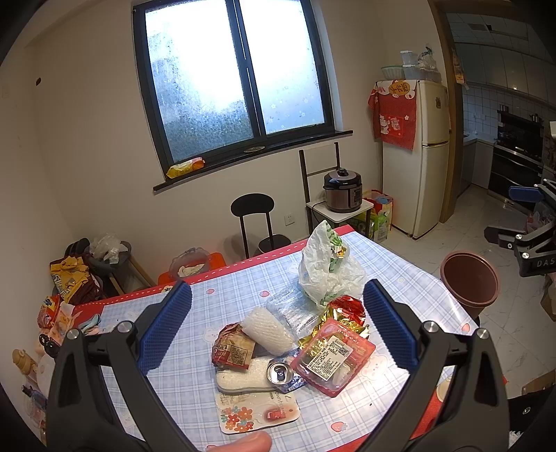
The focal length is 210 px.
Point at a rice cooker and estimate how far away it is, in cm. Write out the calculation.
Position in the image: (342, 187)
Edge pixels: (342, 168), (342, 212)
Apparent size = 212 - 168 = 44 px
Physical size ~ 31.4 cm
Depth = focal length * physical size / apparent size = 210 * 31.4 / 44 = 149.9 cm
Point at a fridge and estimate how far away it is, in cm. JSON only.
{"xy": [414, 175], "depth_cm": 146.5}
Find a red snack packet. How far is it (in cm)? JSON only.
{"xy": [232, 349], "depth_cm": 38.6}
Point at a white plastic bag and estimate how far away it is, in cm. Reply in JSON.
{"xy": [327, 250], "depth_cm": 50.0}
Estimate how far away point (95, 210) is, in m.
1.037
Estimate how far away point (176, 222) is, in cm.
133.1
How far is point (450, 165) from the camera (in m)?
1.476
